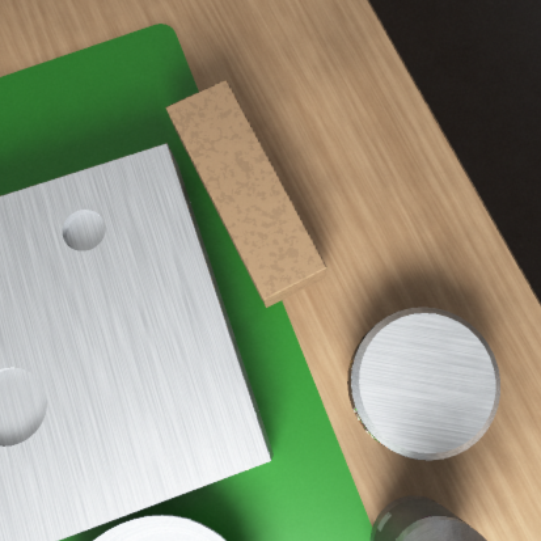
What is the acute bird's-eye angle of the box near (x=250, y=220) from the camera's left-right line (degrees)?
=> 63°
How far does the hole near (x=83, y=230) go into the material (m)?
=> 0.008 m
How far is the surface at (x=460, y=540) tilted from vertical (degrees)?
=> 31°
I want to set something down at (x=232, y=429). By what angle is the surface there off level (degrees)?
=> 0°
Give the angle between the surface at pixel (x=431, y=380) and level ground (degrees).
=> 0°
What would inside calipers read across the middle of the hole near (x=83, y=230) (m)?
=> 0.025 m
